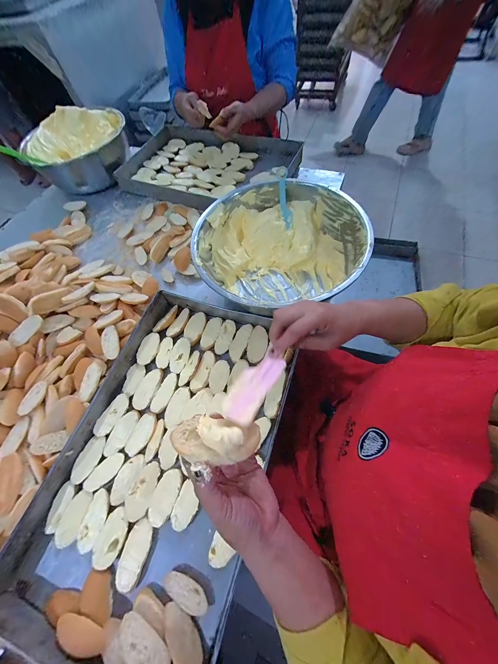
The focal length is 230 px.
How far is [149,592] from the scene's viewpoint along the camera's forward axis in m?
0.370

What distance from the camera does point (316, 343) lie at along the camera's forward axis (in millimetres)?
302

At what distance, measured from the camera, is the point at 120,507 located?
419mm

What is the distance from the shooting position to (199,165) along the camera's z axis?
91.0 cm

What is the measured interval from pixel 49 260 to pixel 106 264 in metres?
0.173

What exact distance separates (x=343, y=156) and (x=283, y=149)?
162.6 cm

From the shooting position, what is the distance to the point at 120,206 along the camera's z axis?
2.798 ft

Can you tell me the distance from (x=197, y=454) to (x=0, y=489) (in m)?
0.474

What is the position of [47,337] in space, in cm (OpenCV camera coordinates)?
(-49.7, 1.3, 57.6)

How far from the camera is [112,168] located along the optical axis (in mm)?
867

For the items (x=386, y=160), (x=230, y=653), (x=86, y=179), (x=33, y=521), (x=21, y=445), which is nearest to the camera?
(x=33, y=521)

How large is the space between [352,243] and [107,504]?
0.739 metres

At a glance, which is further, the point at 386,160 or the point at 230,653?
the point at 386,160

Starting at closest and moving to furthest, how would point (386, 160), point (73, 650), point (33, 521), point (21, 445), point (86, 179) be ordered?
point (73, 650) < point (33, 521) < point (21, 445) < point (86, 179) < point (386, 160)

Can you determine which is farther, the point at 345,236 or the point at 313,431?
the point at 345,236

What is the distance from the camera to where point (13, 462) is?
0.449m

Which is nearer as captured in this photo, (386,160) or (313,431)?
(313,431)

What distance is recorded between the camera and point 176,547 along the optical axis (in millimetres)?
399

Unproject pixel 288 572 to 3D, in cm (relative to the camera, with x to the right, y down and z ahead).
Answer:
(3.9, 23.6, 22.9)

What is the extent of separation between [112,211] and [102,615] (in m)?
1.044

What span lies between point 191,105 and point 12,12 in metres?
1.760

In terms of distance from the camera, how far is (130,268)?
0.692 m

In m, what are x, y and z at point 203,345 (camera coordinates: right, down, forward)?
(-0.108, 0.032, 0.551)
